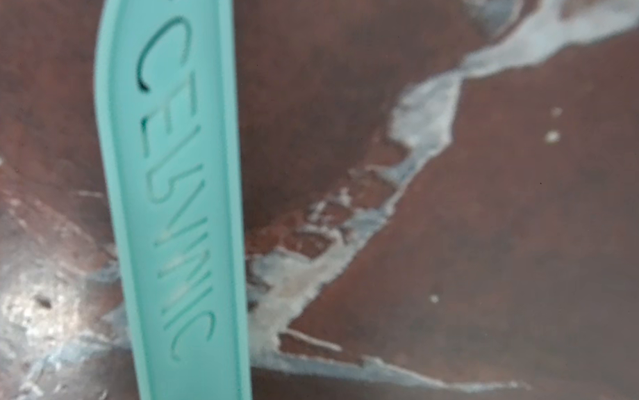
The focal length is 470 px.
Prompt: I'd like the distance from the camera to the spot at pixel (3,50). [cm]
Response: 5.9 cm

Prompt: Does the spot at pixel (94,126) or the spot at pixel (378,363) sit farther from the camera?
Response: the spot at pixel (378,363)

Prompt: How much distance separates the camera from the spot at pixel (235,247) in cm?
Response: 7.0 cm

